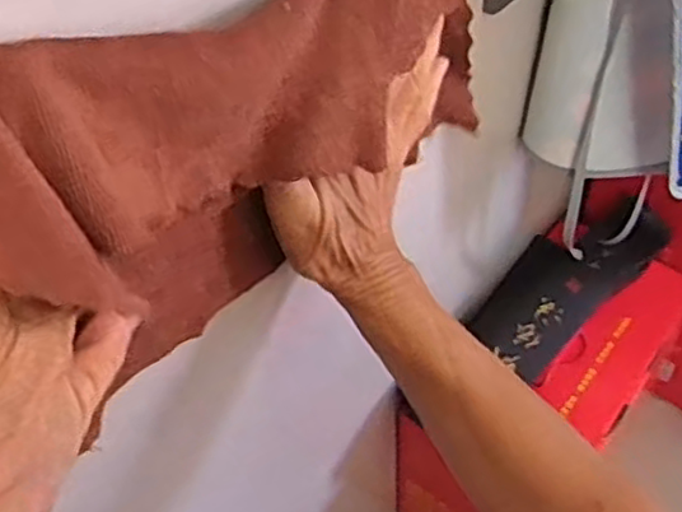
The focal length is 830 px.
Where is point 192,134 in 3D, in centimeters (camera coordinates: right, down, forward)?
(-5.3, -4.4, 31.3)

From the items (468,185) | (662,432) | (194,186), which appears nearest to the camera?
(194,186)

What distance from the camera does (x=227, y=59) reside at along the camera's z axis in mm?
300

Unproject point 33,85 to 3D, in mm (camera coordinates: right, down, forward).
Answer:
(-86, -48, 250)

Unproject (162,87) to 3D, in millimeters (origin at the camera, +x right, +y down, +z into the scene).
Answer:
(-59, -56, 288)

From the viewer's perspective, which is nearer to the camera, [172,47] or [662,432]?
[172,47]

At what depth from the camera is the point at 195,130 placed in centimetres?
31.3

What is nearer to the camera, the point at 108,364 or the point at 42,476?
the point at 42,476

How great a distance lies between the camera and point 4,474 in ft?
0.906

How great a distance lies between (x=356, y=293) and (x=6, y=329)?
166 millimetres

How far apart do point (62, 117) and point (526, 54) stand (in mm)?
403

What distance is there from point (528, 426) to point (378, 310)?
0.296 ft

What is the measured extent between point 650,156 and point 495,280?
0.202 m

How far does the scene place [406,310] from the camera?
401mm

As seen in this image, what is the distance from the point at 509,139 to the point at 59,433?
1.401 feet

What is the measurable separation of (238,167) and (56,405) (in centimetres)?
11.3

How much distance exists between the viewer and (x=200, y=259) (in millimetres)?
376

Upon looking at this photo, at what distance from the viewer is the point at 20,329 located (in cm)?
28.3

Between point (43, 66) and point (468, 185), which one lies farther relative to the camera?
point (468, 185)

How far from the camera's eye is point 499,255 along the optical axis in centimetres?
71.6

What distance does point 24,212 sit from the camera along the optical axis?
253mm

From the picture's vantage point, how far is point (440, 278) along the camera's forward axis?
63.7cm

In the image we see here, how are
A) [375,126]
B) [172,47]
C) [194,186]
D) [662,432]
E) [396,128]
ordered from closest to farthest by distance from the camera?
[172,47]
[194,186]
[375,126]
[396,128]
[662,432]
